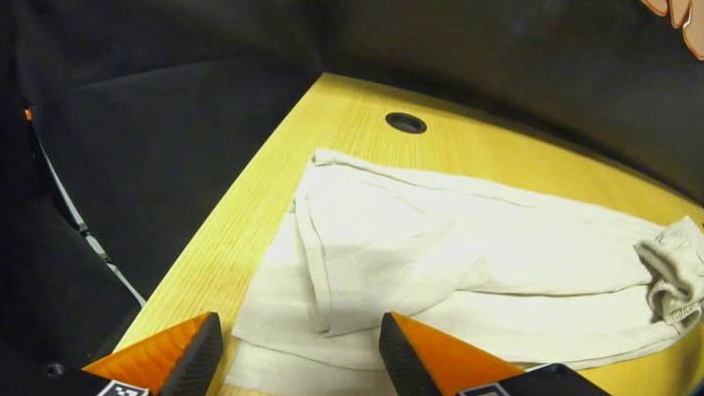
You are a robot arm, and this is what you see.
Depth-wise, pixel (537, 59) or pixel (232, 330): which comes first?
Pixel (232, 330)
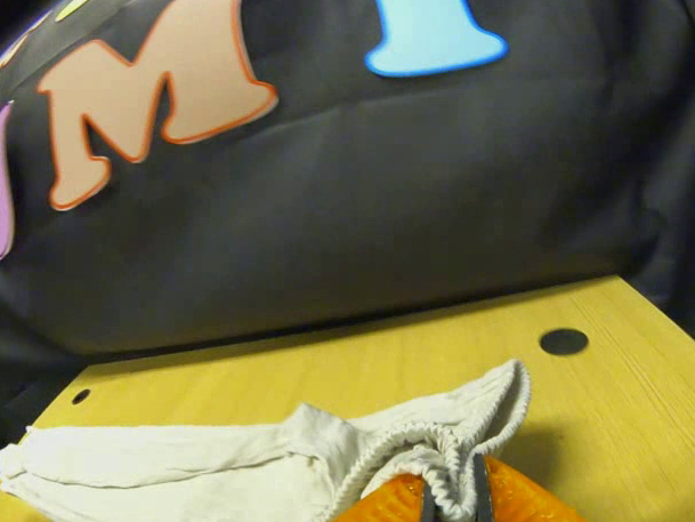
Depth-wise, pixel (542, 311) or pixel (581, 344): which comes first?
Pixel (581, 344)
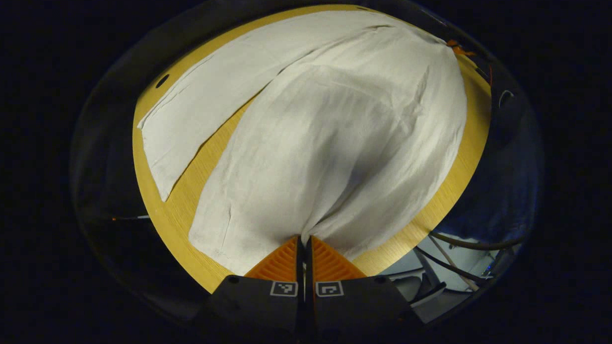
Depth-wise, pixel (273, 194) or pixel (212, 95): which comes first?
Pixel (273, 194)
